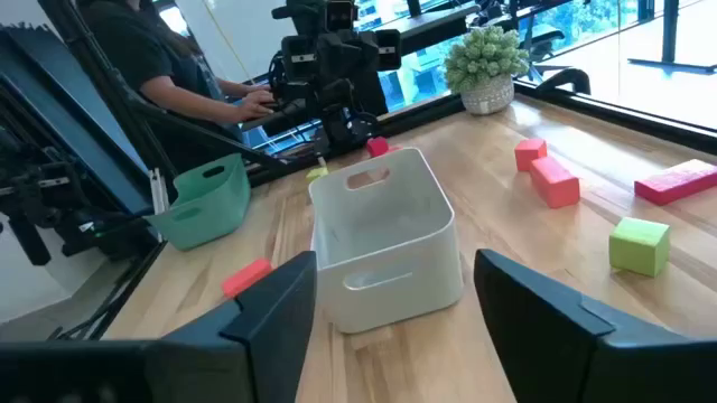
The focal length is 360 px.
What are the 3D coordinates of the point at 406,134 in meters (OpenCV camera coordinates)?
(0.082, -0.136, 0.722)

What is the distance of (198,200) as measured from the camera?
546 millimetres

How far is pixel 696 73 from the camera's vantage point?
2.621 m

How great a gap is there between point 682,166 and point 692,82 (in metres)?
2.966

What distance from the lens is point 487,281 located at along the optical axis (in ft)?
0.311

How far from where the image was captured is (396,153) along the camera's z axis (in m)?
0.437

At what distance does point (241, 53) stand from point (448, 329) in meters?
3.240

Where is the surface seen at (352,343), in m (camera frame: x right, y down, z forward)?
(-0.011, 0.121, 0.312)

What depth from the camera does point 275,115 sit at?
3.310 feet

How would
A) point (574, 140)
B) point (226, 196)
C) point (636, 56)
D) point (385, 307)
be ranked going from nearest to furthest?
point (385, 307) < point (574, 140) < point (226, 196) < point (636, 56)

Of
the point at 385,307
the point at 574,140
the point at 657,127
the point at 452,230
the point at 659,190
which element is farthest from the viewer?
the point at 574,140

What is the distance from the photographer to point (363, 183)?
0.513 meters

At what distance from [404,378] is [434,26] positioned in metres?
1.075

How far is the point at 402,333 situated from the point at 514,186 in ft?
0.780

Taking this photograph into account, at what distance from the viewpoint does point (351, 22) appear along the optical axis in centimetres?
55.7

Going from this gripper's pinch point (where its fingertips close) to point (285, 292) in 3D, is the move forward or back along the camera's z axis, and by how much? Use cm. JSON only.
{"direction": "back", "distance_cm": 3.2}

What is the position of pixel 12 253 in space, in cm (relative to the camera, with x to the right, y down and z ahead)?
(-164.3, 23.5, 167.4)

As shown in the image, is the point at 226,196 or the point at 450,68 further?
the point at 450,68

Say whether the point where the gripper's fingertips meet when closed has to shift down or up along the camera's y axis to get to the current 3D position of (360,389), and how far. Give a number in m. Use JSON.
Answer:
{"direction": "down", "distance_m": 0.122}

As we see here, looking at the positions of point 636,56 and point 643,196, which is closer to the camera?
point 643,196

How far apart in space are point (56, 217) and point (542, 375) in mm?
953

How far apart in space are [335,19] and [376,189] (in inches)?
11.69

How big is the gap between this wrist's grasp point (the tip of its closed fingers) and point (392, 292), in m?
0.190

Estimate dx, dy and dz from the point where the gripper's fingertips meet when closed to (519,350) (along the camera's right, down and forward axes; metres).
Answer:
(0.024, 0.015, -0.029)

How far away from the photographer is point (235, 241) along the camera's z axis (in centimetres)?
56.3

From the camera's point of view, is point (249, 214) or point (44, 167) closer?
point (249, 214)

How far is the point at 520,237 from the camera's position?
14.02 inches
